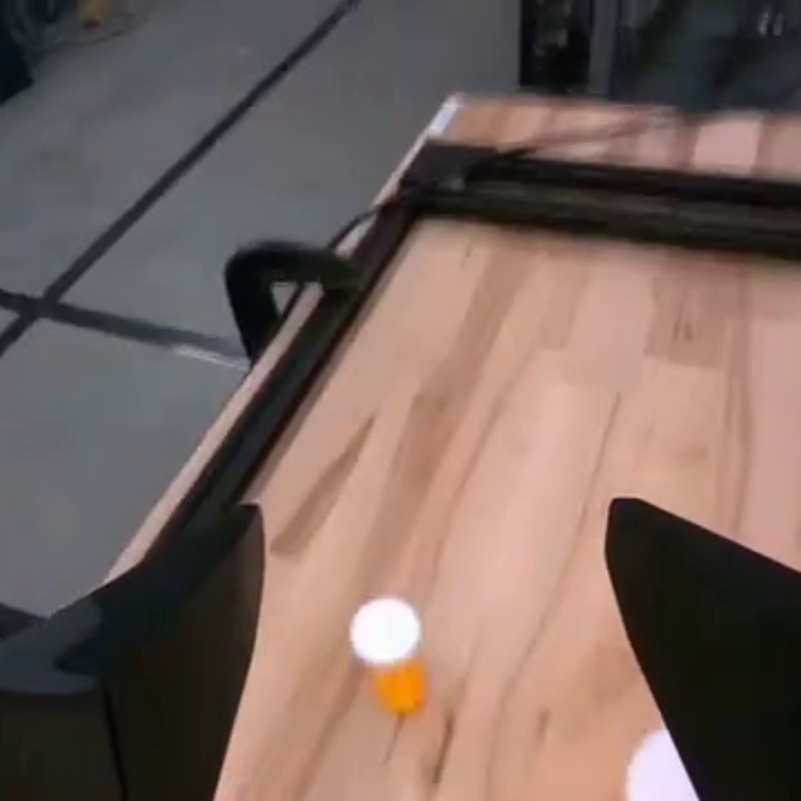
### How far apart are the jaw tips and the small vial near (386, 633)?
Roughly 0.171 m

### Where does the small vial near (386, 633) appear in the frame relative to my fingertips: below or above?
Below

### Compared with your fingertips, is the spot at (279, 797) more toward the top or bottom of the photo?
Bottom

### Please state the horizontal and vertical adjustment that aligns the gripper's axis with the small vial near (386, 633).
Left 0.003 m, down 0.115 m

